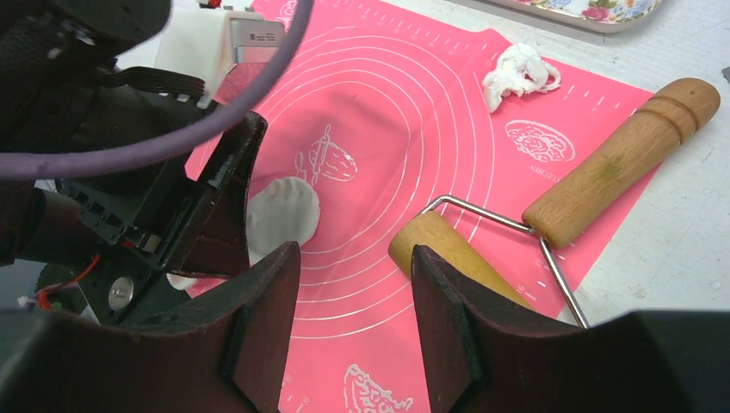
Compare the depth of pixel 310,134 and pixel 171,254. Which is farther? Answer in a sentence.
Ranking pixel 310,134 and pixel 171,254 by depth, the farther comes out as pixel 310,134.
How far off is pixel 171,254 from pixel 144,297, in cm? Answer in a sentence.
The Euclidean distance from pixel 144,297 to pixel 171,254 measures 16.9 centimeters.
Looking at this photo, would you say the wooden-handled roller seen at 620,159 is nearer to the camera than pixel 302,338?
Yes
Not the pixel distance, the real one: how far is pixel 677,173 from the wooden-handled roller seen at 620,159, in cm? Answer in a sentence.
Measured point to point, pixel 677,173 and the wooden-handled roller seen at 620,159 are 4.3 centimeters apart.
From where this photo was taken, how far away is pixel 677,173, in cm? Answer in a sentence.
The distance between the lens and pixel 677,173 is 20.7 centimeters.
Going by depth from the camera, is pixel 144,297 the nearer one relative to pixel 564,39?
No
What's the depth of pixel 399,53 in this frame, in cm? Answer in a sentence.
The estimated depth of pixel 399,53 from the camera is 30.5 centimeters.
